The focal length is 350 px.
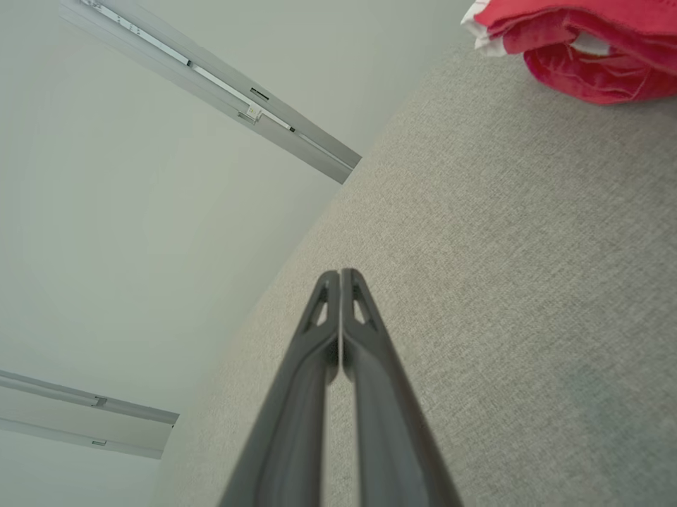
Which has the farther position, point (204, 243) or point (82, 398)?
point (82, 398)

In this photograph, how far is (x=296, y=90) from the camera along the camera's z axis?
2.119 feet

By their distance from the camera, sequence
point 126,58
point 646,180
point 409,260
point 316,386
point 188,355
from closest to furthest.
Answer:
point 316,386
point 646,180
point 409,260
point 126,58
point 188,355

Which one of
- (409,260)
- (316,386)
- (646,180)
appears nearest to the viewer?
(316,386)

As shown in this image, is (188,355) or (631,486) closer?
(631,486)

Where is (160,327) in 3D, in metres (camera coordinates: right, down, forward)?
(-0.480, 0.202, 0.923)

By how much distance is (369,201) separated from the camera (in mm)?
338

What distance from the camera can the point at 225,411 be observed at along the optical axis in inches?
16.03

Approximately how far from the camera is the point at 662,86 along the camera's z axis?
14.4 centimetres

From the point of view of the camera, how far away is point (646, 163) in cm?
14.9

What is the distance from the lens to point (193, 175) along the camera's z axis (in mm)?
704

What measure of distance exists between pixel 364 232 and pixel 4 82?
70.5 cm

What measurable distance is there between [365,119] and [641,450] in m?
0.67

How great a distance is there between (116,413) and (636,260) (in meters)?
1.34

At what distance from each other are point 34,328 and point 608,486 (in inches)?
45.79

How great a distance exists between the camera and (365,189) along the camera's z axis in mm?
363

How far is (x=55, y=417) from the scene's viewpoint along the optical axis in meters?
0.99

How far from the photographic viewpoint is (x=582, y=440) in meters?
0.13

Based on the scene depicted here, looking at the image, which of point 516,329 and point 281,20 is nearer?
point 516,329

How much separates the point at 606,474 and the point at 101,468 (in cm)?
124.6

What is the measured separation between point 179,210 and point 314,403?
2.517 feet

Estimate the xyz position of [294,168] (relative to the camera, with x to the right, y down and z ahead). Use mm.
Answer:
(-91, -177, 728)

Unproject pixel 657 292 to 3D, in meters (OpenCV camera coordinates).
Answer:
(0.119, 0.015, 0.129)
